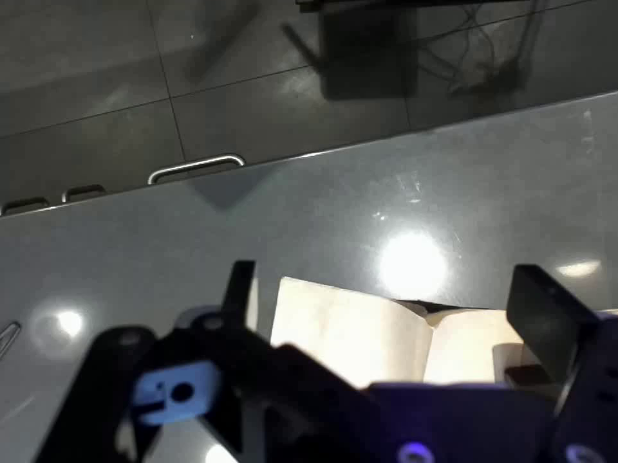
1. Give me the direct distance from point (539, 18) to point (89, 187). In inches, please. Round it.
around 45 inches
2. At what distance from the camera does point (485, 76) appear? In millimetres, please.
around 1088 millimetres
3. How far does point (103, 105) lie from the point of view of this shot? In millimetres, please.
around 1163 millimetres
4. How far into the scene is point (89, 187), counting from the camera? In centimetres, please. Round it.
around 120 centimetres
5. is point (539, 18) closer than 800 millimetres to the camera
no
